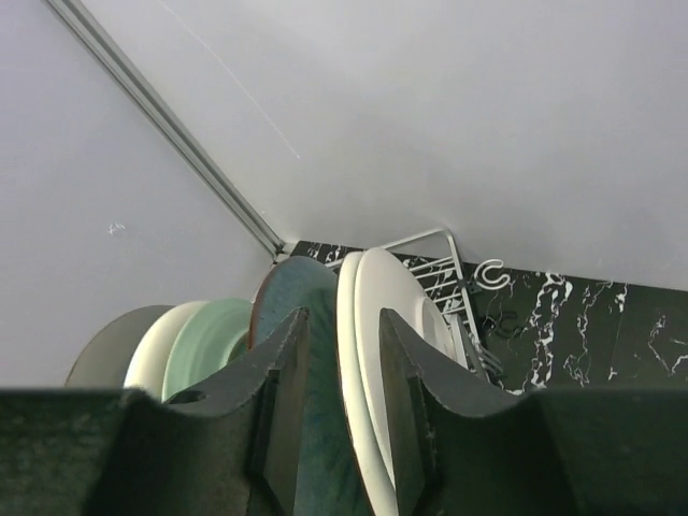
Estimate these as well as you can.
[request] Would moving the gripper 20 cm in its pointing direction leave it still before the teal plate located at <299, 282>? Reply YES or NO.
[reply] NO
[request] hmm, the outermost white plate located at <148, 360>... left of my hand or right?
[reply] left
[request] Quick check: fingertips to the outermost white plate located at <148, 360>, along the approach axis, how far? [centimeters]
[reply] 5.1
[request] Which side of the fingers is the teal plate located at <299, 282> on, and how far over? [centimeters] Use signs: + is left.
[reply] 3.1
